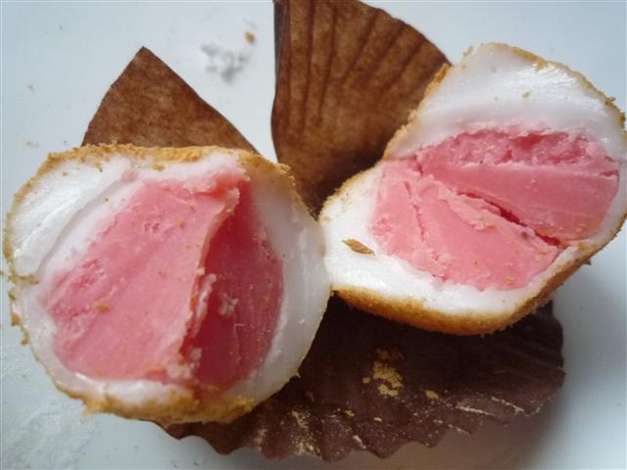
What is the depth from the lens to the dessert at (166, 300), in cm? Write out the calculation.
Edge pixels: (8, 290), (330, 290)
Physical size parallel to the image plane: about 6.4 cm
Apparent size = 330 - 8 = 322 px
Focal length: about 450 px
Distance = focal length * physical size / apparent size = 450 * 6.4 / 322 = 8.9 cm
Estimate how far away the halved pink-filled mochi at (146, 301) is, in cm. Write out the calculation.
Edge pixels: (9, 290), (328, 290)
Physical size parallel to the image plane: about 6.3 cm
Apparent size = 328 - 9 = 319 px
Distance = focal length * physical size / apparent size = 450 * 6.3 / 319 = 8.9 cm
